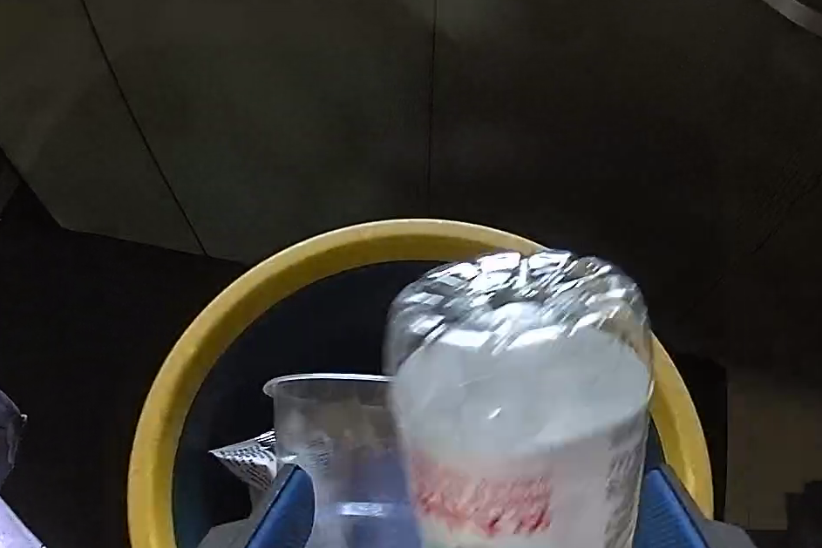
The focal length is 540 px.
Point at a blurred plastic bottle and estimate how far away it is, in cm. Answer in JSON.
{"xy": [525, 430], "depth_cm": 10.4}
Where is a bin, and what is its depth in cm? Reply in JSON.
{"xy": [154, 465], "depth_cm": 17.9}
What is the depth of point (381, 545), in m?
0.173
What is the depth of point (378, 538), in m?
0.173
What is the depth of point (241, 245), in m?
0.834
